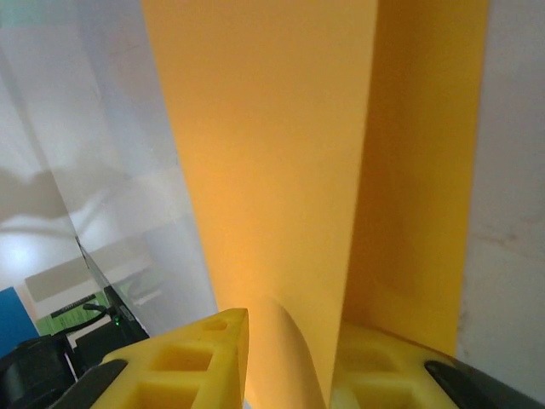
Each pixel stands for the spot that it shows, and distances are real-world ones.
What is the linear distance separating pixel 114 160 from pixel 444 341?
0.686 ft

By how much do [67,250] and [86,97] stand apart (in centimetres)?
54.7

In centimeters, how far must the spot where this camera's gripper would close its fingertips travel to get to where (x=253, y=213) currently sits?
3.2

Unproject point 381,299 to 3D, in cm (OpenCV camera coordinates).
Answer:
(2.5, 2.1, 7.4)

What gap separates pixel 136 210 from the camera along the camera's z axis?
0.22 meters

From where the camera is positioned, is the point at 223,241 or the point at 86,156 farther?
the point at 86,156

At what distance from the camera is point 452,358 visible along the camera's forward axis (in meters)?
0.07

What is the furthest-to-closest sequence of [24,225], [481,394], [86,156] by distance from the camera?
[24,225] → [86,156] → [481,394]

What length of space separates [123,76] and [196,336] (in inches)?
4.93

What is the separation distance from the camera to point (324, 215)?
0.243 ft

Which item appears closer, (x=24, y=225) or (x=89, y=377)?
(x=89, y=377)

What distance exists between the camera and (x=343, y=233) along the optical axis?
0.234ft

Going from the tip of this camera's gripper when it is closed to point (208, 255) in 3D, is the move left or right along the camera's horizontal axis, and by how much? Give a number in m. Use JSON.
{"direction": "left", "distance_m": 0.028}

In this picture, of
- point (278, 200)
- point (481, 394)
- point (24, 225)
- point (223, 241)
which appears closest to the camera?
point (481, 394)

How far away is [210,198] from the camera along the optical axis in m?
0.12

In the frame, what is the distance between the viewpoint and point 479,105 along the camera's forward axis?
0.05 m

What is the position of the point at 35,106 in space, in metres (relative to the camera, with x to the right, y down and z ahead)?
(-0.312, -0.131, 0.439)

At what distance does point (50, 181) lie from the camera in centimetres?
60.4

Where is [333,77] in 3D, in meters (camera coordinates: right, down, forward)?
(0.011, -0.023, 0.061)

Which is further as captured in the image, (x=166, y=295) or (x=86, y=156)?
(x=86, y=156)

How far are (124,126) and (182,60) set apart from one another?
3.42 inches

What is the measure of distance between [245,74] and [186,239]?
9.9 cm

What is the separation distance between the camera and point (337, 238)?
0.07 metres

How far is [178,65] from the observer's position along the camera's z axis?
0.10 metres

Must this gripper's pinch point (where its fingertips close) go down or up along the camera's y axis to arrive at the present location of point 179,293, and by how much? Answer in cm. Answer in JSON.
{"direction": "down", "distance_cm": 2.2}

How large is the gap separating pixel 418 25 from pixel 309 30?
20mm

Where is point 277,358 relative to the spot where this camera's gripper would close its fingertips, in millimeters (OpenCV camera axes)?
(1, 19, 20)
